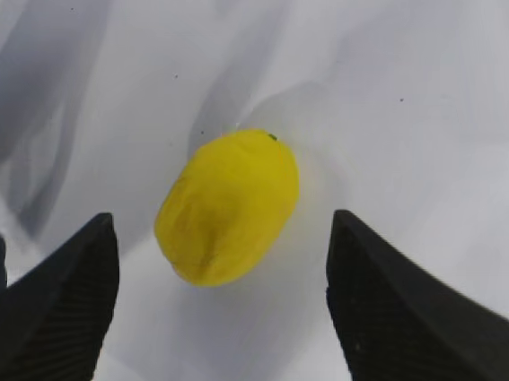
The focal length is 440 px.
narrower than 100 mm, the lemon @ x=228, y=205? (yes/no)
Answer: Yes.
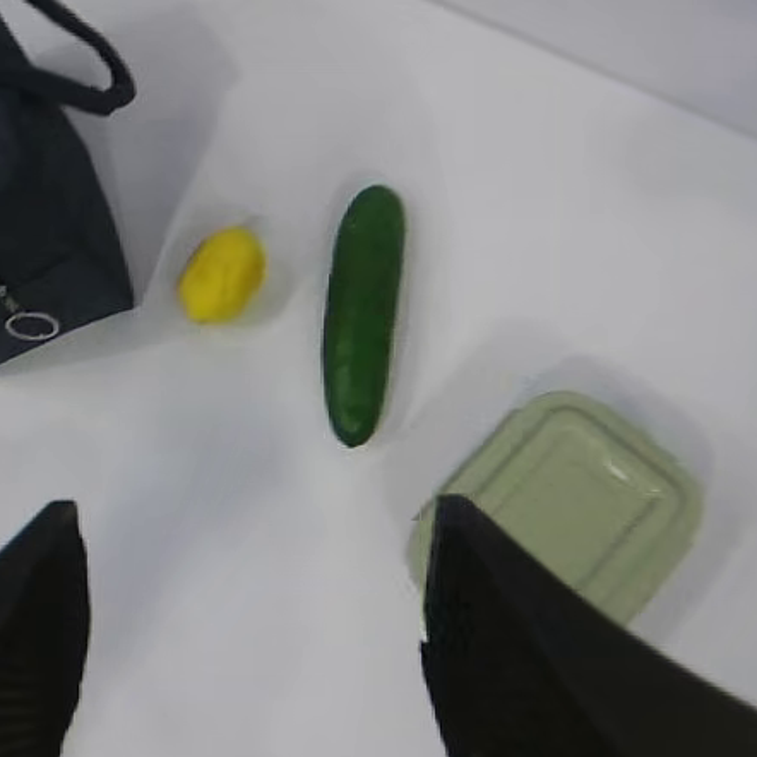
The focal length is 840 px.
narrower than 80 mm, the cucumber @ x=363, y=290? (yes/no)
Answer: Yes.
